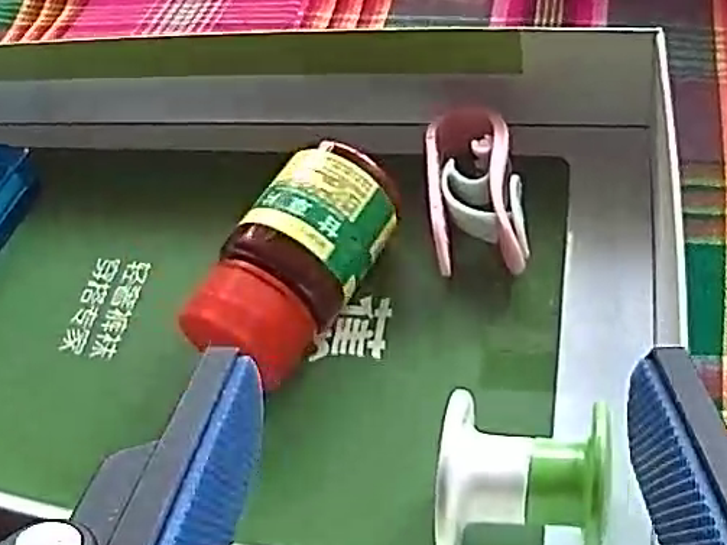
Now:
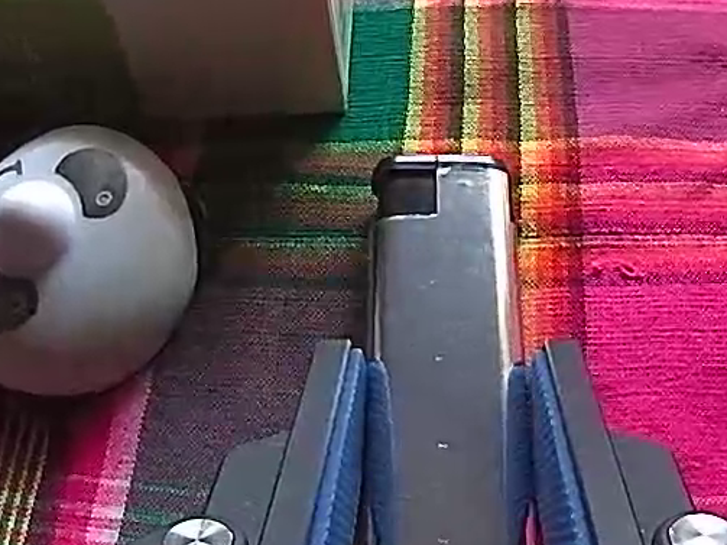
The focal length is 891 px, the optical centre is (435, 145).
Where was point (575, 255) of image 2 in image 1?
out of view
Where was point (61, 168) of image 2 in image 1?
out of view
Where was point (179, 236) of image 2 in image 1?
out of view
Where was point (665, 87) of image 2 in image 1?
out of view
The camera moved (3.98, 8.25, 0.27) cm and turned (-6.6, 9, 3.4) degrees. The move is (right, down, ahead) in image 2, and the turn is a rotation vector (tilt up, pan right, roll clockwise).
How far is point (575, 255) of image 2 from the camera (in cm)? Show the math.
Same point in image 1: out of view, so can't triangulate
Estimated depth ≈ 14.2 cm
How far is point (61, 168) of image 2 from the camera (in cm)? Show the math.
Same point in image 1: out of view, so can't triangulate
Estimated depth ≈ 13.1 cm
